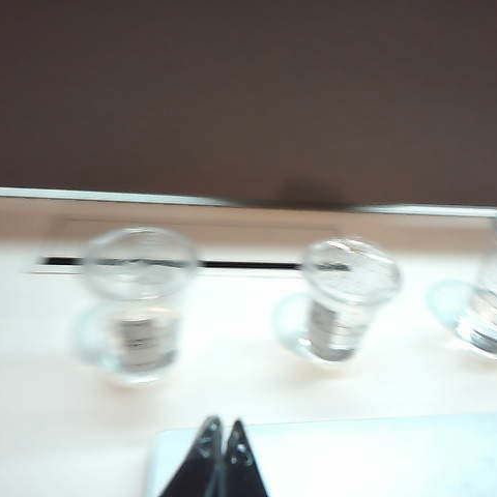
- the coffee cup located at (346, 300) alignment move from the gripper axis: right 72 millimeters; down 158 millimeters
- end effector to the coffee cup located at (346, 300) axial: 272 millimeters
